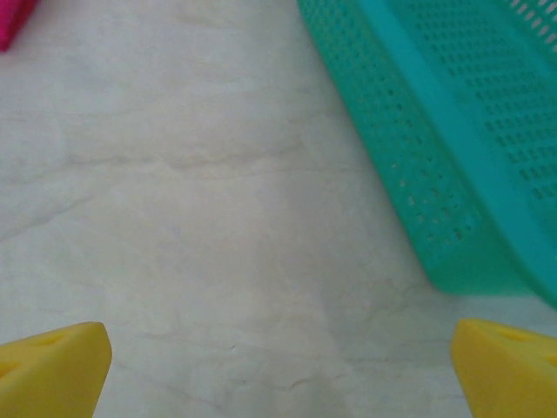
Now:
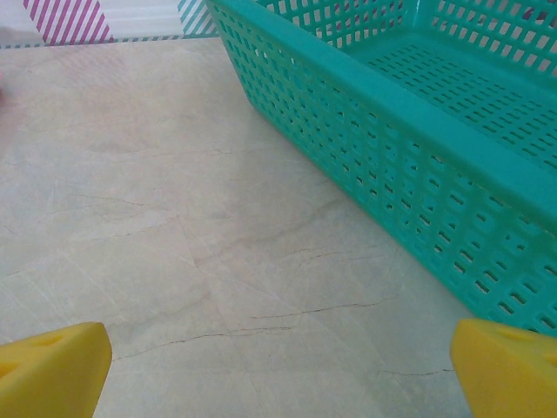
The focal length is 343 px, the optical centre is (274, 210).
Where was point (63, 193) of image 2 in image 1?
[167, 54]
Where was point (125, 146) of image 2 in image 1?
[214, 22]
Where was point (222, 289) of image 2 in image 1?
[311, 142]
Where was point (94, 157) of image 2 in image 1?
[187, 27]
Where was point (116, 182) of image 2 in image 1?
[211, 51]
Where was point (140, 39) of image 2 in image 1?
out of view
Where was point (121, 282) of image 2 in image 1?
[232, 127]
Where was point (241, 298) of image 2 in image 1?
[326, 149]
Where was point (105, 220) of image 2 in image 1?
[209, 81]
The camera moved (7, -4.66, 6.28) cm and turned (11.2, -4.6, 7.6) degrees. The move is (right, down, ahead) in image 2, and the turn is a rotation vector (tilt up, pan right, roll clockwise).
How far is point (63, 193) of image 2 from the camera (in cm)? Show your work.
Same point in image 1: (167, 54)
Lens distortion: small
Without the rotation = (167, 54) rotated by (-11.2, 4.6, -7.6) degrees = (188, 144)
Shift in x = 188 − 63 = 125 px
Pixels from centre = 188 − 274 = -86 px
Depth = (focal length × move right − pixels from centre × move ahead) ÷ shift = (343 × 7 − (-86) × 6.28) ÷ 125 = (2401 − (-540.08)) ÷ 125 = 2941.08 ÷ 125 = 23.5 cm
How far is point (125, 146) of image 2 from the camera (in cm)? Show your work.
Same point in image 1: (214, 22)
Lens distortion: small
Without the rotation = (214, 22) rotated by (-11.2, 4.6, -7.6) degrees = (228, 110)
Shift in x = 228 − 125 = 103 px
Pixels from centre = 228 − 274 = -46 px
Depth = (focal length × move right − pixels from centre × move ahead) ÷ shift = (343 × 7 − (-46) × 6.28) ÷ 103 = (2401 − (-288.88)) ÷ 103 = 2689.88 ÷ 103 = 26.1 cm
